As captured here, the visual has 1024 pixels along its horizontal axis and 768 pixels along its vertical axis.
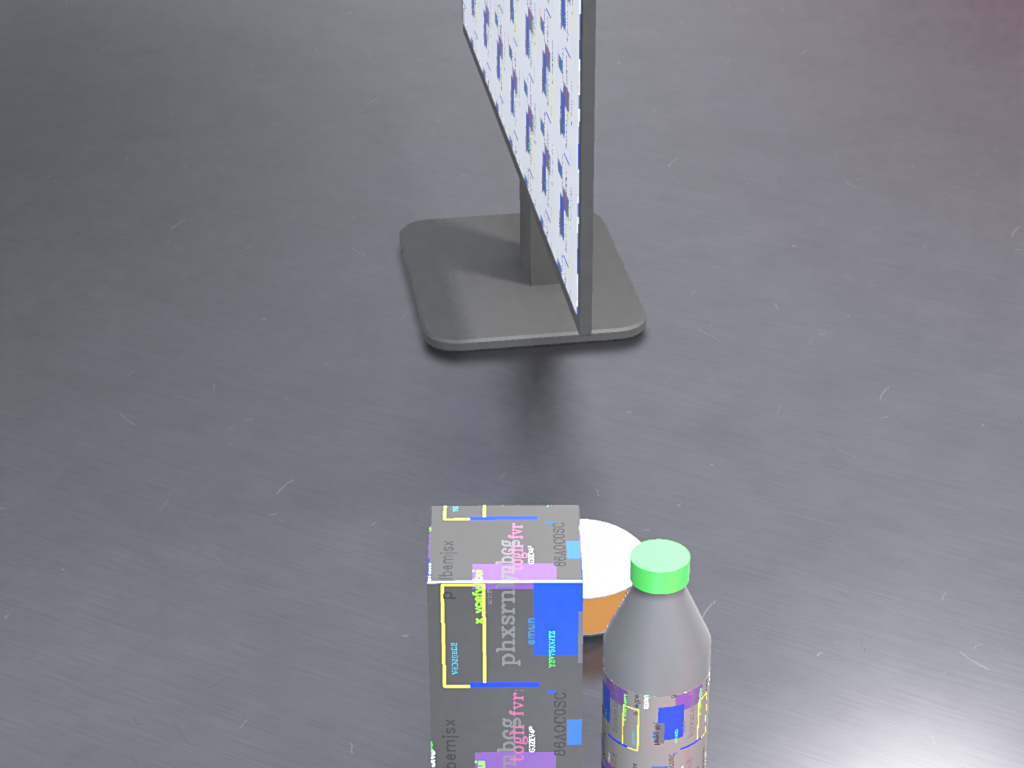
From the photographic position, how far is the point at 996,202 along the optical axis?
1909 millimetres

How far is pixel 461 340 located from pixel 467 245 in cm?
16.3

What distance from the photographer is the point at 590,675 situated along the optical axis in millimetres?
1325

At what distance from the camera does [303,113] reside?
2092 millimetres

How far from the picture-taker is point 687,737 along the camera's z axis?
3.811ft

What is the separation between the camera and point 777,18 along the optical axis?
231.1 cm

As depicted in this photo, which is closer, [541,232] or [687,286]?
[541,232]

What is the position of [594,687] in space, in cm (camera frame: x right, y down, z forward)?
(4.8, 17.6, 131.4)

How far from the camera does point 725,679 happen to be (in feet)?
4.33

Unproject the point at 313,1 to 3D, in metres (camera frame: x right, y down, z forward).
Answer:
(-0.207, -0.399, 2.364)

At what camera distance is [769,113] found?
2.09m

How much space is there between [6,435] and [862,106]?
35.66 inches

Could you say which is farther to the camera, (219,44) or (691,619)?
(219,44)

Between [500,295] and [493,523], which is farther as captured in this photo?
[500,295]

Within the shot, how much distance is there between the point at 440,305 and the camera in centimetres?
172.4

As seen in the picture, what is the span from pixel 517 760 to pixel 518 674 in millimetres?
51

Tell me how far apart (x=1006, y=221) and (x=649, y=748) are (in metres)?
0.85
